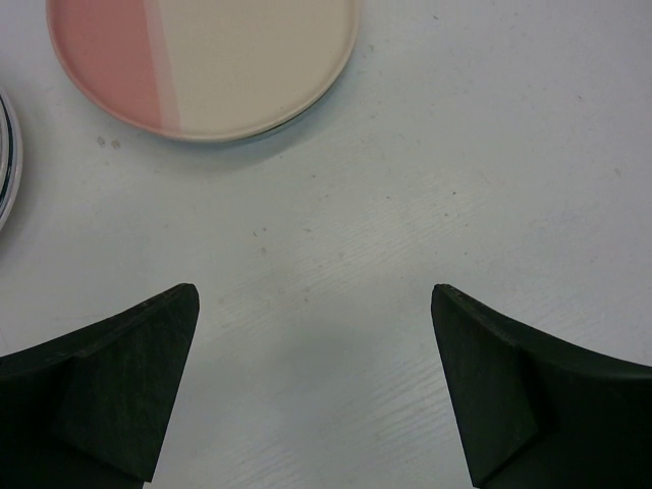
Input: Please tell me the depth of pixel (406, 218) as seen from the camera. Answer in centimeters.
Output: 28.5 cm.
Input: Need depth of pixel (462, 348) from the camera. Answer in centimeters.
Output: 11.8 cm.
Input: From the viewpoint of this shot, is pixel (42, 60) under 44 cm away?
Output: Yep.
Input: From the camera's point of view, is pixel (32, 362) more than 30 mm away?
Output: Yep.
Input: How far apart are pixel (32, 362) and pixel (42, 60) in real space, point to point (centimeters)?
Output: 31.4 cm.
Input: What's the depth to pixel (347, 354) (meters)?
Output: 0.269 m.
